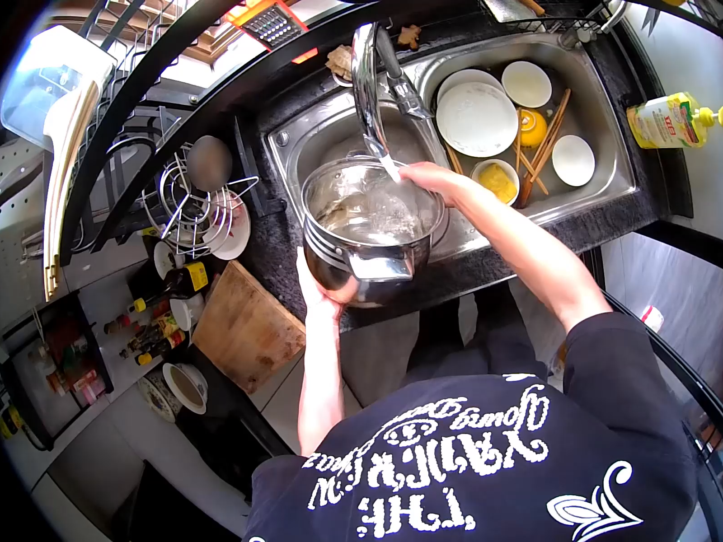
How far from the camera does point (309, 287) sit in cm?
49.5

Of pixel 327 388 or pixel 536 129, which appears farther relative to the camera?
pixel 536 129

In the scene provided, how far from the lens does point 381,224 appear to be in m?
0.556

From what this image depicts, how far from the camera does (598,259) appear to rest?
1.119 meters

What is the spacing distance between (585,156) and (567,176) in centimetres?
8.7

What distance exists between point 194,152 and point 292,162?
25.2 centimetres

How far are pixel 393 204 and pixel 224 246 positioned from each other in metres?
0.450

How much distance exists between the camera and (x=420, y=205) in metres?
0.501

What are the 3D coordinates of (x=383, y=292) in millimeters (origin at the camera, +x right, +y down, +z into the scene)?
(41, 40, 516)

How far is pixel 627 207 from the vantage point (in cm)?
39.6

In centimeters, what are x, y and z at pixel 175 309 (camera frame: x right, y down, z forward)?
(-57.9, 11.6, 71.3)

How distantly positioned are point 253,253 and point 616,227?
877 mm

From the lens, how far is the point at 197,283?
67.9 cm

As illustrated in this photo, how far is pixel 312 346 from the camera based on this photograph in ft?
1.562

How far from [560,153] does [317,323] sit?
0.673 metres

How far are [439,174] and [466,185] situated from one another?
0.049 metres

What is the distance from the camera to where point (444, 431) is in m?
0.220

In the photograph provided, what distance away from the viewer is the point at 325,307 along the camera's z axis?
49.4 centimetres

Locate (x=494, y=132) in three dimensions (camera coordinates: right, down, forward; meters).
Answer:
(0.317, -0.343, 0.567)
